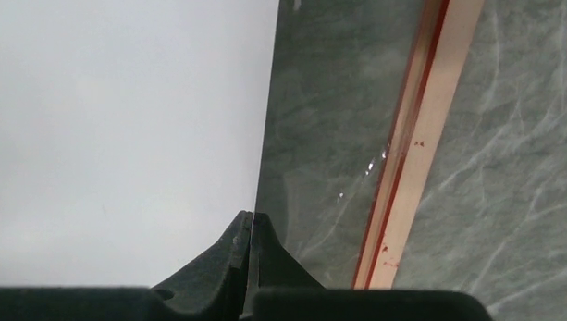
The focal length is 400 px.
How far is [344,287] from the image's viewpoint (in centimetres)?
29.9

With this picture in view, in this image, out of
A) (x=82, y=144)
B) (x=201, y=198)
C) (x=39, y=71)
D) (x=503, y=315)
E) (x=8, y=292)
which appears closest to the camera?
(x=8, y=292)

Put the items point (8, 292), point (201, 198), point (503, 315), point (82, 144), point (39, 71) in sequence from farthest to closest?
point (503, 315), point (201, 198), point (82, 144), point (39, 71), point (8, 292)

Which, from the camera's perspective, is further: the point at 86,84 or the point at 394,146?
the point at 394,146

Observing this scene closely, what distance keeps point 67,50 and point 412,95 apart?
178 mm

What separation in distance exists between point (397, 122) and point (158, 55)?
13.4 cm

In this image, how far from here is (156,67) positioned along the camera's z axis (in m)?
0.20

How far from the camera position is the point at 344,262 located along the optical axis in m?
0.29

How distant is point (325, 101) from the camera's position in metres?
0.22

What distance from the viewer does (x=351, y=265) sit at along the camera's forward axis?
288mm

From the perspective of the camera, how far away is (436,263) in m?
0.29

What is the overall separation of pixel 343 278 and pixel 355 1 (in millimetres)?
191

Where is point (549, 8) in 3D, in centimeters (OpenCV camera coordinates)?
(13.2, -7.5, 20.4)

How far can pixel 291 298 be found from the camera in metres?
0.03

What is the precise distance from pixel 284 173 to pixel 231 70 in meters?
0.07

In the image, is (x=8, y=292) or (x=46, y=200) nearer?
(x=8, y=292)

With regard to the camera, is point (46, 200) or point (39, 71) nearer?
point (39, 71)

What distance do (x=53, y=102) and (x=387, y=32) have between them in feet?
0.58

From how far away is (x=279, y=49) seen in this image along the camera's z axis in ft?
0.67

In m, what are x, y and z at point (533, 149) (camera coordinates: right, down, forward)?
(0.151, -0.007, 0.247)

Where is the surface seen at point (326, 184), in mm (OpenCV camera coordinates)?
(27, 15, 250)

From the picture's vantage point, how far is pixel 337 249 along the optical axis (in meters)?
0.28

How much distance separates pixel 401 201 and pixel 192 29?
149 millimetres
